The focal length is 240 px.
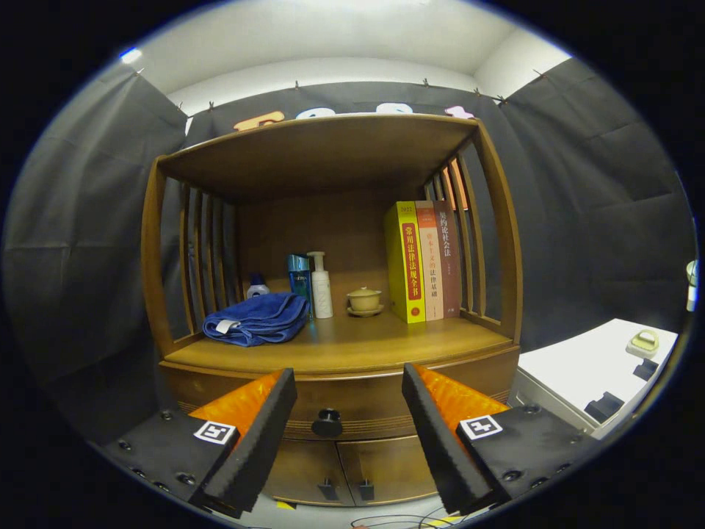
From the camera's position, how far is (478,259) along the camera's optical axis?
0.41 m

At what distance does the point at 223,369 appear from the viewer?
29.5cm

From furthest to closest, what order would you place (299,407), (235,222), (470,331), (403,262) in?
(235,222) > (403,262) > (470,331) > (299,407)

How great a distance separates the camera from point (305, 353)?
14.04 inches

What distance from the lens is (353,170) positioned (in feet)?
1.77

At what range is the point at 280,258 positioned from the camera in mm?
682

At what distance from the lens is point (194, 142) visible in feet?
4.03

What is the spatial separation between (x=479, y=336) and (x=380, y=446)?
262 millimetres

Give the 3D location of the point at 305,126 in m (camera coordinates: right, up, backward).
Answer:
(-0.076, 0.266, -0.336)

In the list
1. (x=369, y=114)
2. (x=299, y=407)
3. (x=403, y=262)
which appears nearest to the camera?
(x=299, y=407)

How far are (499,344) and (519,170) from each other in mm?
1447

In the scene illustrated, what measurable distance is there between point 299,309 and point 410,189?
1.693 feet

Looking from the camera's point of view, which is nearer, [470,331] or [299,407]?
[299,407]

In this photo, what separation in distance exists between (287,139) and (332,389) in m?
0.46

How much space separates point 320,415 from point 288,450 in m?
0.13

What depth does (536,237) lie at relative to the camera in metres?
1.06

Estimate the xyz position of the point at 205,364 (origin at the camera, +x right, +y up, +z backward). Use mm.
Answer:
(-233, -180, -298)

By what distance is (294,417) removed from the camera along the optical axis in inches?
10.68

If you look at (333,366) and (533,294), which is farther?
(533,294)

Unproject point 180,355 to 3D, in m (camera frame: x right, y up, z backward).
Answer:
(-0.311, -0.183, -0.321)

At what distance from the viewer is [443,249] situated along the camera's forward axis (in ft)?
1.65

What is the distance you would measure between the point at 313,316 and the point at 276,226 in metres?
0.32

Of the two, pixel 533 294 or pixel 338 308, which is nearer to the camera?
pixel 338 308
